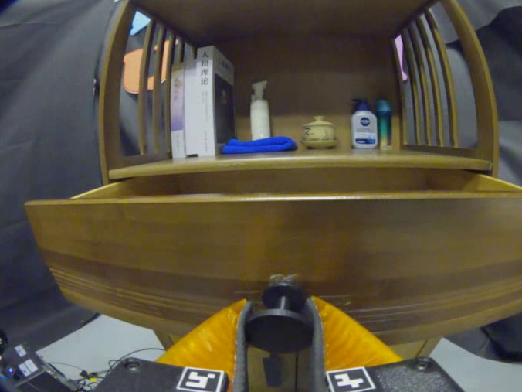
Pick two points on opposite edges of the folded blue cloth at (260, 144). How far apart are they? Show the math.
Actual size ≈ 14.5 cm
Endpoints: (221, 147), (296, 143)
Apparent size = √((296 − 221)² + (147 − 143)²) = 75 px
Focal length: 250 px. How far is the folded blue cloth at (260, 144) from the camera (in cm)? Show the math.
Distance = focal length × actual size ÷ apparent size = 250 × 14.5 ÷ 75 = 48.3 cm
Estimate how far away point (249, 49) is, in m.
0.522
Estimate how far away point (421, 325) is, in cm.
15.0
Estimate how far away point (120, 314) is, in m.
0.158
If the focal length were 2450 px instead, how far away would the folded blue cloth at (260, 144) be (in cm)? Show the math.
Distance = focal length × actual size ÷ apparent size = 2450 × 14.5 ÷ 75 = 473.7 cm
